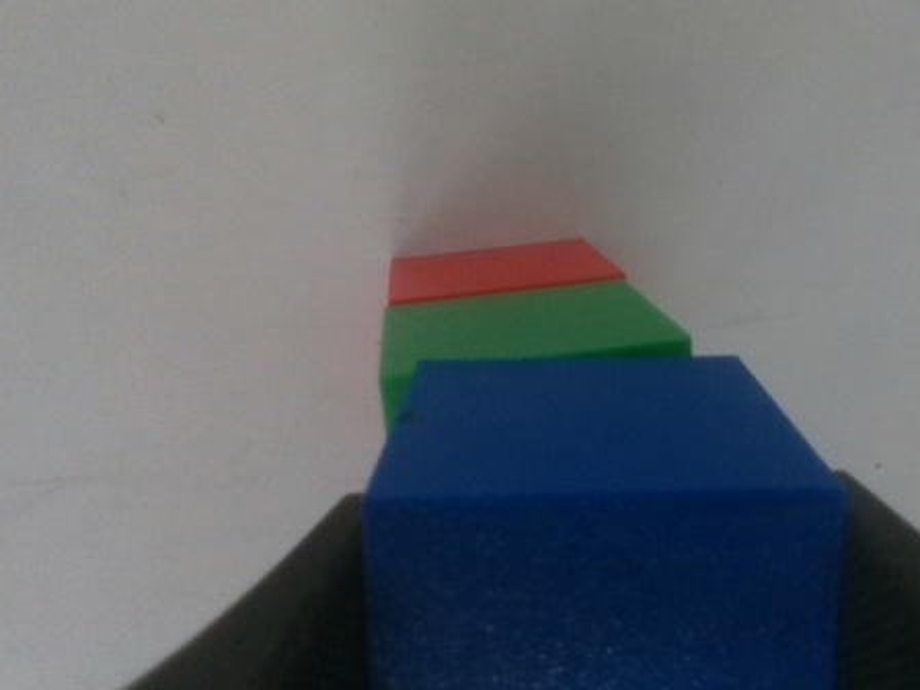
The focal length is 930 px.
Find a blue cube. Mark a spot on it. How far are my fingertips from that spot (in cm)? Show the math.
Where the fingertips would meet: at (614, 548), depth ~ 11.9 cm
Blue cube: at (604, 497), depth ~ 10.2 cm
Forward = object depth - fingertip depth = 10.2 - 11.9 = -1.7 cm
Right of the fingertips ~ -0.2 cm
Down from the fingertips ~ -1.0 cm
Total distance = sqrt(forward**2 + right**2 + down**2) = sqrt((-1.7)**2 + (-0.2)**2 + (-1.0)**2) = 2.0 cm
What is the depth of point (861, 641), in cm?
9.9
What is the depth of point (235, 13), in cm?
21.9
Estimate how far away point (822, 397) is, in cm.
26.5
